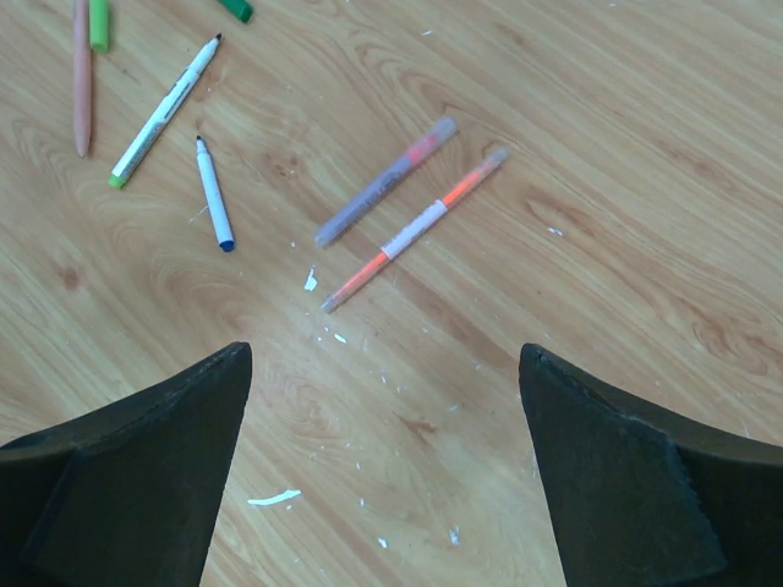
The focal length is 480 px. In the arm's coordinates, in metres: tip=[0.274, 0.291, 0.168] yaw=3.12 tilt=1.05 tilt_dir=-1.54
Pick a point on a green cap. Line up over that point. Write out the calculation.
Green cap: at (102, 29)
Where the gripper would land: (400, 366)
Error right in the picture: about -0.217 m
Error up in the picture: about 0.244 m
Picture right, in the arm's axes = (cos(yaw), sin(yaw)) = (cos(3.12), sin(3.12)) = (-1.000, 0.022)
Picture up, in the arm's axes = (-sin(yaw), cos(yaw)) = (-0.022, -1.000)
Move = error right * picture right + error up * picture up = -0.217 * (-1.000, 0.022) + 0.244 * (-0.022, -1.000) = (0.212, -0.249) m
New position = tip + move = (0.274, 0.291) + (0.212, -0.249) = (0.486, 0.042) m
Length of the move = sqrt(0.212^2 + (-0.249)^2) = 0.327 m
Lined up to begin with (within 0.02 m)? 0.327 >= 0.02, so no
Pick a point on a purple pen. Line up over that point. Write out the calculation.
Purple pen: at (444, 129)
Where the gripper would land: (400, 366)
Error right in the picture: about 0.032 m
Error up in the picture: about 0.153 m
Picture right, in the arm's axes = (cos(yaw), sin(yaw)) = (cos(3.12), sin(3.12)) = (-1.000, 0.022)
Picture up, in the arm's axes = (-sin(yaw), cos(yaw)) = (-0.022, -1.000)
Move = error right * picture right + error up * picture up = 0.032 * (-1.000, 0.022) + 0.153 * (-0.022, -1.000) = (-0.035, -0.152) m
New position = tip + move = (0.274, 0.291) + (-0.035, -0.152) = (0.239, 0.139) m
Length of the move = sqrt((-0.035)^2 + (-0.152)^2) = 0.156 m
Lined up to begin with (within 0.02 m)? 0.156 >= 0.02, so no
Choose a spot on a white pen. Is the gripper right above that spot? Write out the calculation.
White pen: at (169, 104)
Where the gripper would land: (400, 366)
Error right in the picture: about -0.161 m
Error up in the picture: about 0.183 m
Picture right, in the arm's axes = (cos(yaw), sin(yaw)) = (cos(3.12), sin(3.12)) = (-1.000, 0.022)
Picture up, in the arm's axes = (-sin(yaw), cos(yaw)) = (-0.022, -1.000)
Move = error right * picture right + error up * picture up = -0.161 * (-1.000, 0.022) + 0.183 * (-0.022, -1.000) = (0.157, -0.187) m
New position = tip + move = (0.274, 0.291) + (0.157, -0.187) = (0.431, 0.104) m
Length of the move = sqrt(0.157^2 + (-0.187)^2) = 0.244 m
Lined up (within 0.02 m)? 0.244 >= 0.02, so no
